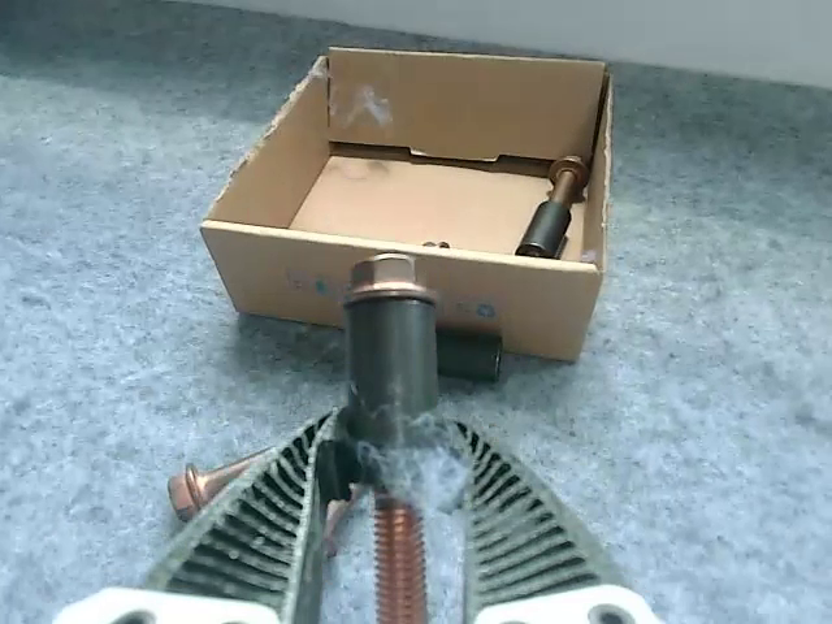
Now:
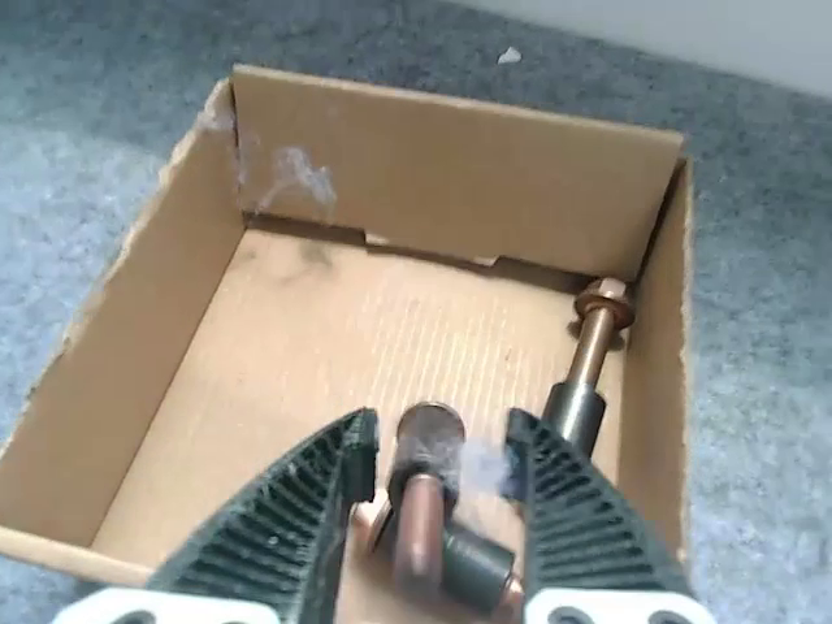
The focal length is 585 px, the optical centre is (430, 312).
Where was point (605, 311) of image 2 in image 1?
[568, 173]
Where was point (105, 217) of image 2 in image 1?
[237, 157]
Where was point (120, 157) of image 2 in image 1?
[243, 128]
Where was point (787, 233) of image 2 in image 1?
[697, 144]
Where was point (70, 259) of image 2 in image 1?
[216, 176]
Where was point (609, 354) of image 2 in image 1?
[575, 204]
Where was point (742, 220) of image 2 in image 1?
[666, 139]
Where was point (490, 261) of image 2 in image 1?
[493, 159]
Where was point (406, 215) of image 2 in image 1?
[437, 132]
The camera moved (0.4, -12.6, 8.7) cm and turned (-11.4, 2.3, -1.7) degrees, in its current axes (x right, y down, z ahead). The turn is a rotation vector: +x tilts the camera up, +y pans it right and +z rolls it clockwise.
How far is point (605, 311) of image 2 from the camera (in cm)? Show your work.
In image 1: (568, 173)
Lens distortion: small
With the camera's turn undone = (568, 173) rotated by (11.4, -2.3, 1.7) degrees = (558, 48)
Shift in y = 48 - 311 = -263 px
Pixels from centre = 48 - 312 = -264 px
Depth = (focal length * move down - pixels from centre * move ahead) / shift = (585 * (-12.6) - (-264) * 8.7) / (-263) = (-7371 - (-2296.8)) / (-263) = -5074.2 / (-263) = 19.3 cm
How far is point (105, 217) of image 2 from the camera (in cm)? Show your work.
In image 1: (237, 157)
Lens distortion: small
With the camera's turn undone = (237, 157) rotated by (11.4, -2.3, 1.7) degrees = (201, 13)
Shift in y = 13 - 217 = -204 px
Pixels from centre = 13 - 312 = -299 px
Depth = (focal length * move down - pixels from centre * move ahead) / shift = (585 * (-12.6) - (-299) * 8.7) / (-204) = (-7371 - (-2601.3)) / (-204) = -4769.7 / (-204) = 23.4 cm
